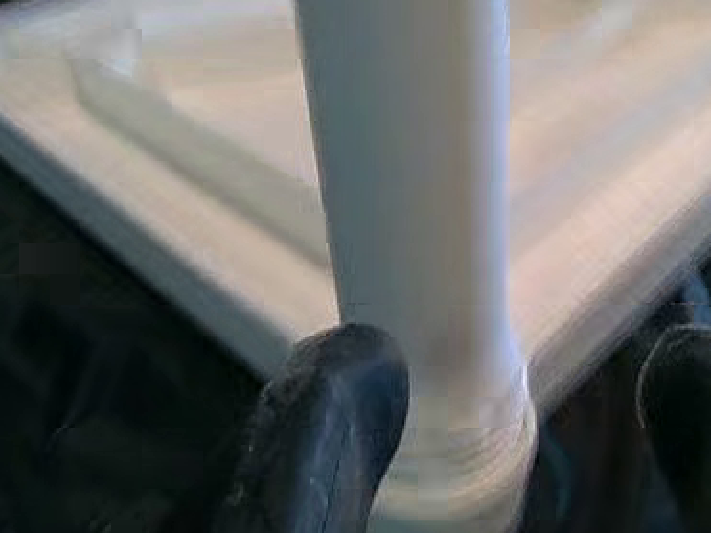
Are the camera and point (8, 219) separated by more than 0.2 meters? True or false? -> true
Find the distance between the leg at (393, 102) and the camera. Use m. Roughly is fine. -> 0.13 meters
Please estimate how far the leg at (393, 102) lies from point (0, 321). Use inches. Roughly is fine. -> 8 inches
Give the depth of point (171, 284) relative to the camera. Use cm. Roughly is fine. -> 27 centimeters
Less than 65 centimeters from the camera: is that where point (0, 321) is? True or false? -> true
